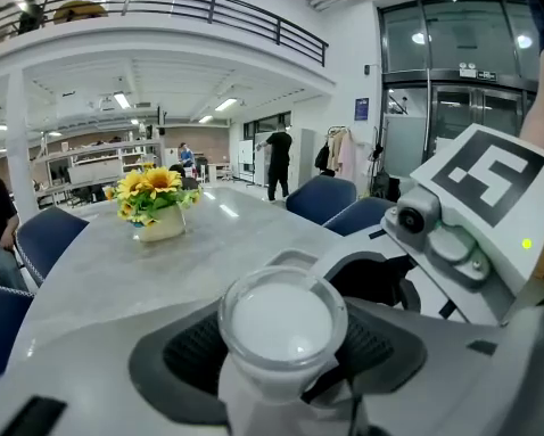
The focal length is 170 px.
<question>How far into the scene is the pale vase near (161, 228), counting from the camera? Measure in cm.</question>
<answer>It's 37.3 cm away.</answer>
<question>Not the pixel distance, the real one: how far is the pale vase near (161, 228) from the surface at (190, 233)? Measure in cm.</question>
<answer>It comes to 7.9 cm.</answer>
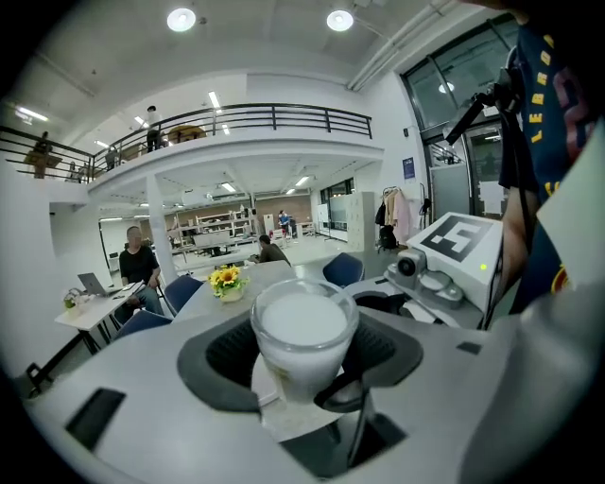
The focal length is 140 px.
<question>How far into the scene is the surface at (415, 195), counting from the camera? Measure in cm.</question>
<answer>It's 243.9 cm away.</answer>
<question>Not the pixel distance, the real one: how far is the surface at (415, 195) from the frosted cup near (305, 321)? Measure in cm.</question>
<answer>It comes to 346.0 cm.</answer>
